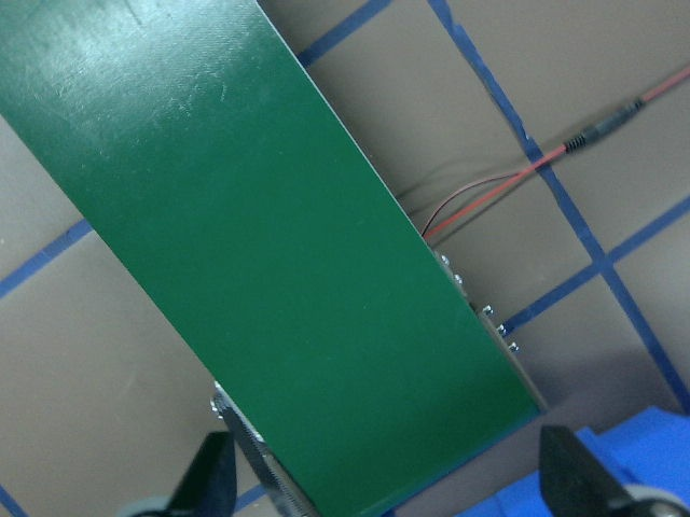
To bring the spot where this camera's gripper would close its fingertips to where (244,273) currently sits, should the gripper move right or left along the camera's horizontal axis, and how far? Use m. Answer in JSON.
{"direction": "left", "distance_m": 0.071}

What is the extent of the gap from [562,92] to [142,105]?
10.53 inches

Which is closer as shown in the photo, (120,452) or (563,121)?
(563,121)

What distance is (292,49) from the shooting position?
13.19 inches

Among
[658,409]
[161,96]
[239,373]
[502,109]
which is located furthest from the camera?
[658,409]

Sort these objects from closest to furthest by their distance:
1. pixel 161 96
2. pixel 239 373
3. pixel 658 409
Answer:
pixel 161 96 < pixel 239 373 < pixel 658 409

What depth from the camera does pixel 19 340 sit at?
36.9 cm

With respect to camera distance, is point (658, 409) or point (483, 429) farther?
point (658, 409)

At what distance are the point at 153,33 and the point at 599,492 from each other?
0.915ft

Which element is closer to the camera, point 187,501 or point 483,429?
point 187,501

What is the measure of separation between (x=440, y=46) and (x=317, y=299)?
18.9 cm

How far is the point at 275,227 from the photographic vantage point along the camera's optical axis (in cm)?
28.2

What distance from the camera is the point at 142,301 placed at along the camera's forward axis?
36.5 cm

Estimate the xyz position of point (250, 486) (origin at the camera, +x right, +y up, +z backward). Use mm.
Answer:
(-75, -178, -391)

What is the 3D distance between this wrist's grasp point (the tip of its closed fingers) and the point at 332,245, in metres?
0.142

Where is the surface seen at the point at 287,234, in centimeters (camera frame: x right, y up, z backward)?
(-3.4, 1.4, -28.3)

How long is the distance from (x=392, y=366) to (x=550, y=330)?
0.142 m

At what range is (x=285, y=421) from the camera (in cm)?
30.4

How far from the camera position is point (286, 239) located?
0.930 ft

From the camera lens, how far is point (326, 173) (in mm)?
277

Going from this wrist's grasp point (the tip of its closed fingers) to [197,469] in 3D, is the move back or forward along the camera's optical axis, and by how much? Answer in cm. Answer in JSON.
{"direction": "back", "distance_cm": 3.8}

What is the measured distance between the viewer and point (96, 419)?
0.380 m

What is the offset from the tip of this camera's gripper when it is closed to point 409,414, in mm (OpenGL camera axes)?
(26, -37, -144)

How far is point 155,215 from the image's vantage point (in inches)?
11.05

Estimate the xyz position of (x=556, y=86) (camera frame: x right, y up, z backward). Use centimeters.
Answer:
(14.2, 11.7, -34.0)

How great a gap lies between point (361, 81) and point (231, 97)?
4.14 inches

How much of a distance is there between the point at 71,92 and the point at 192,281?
0.395ft
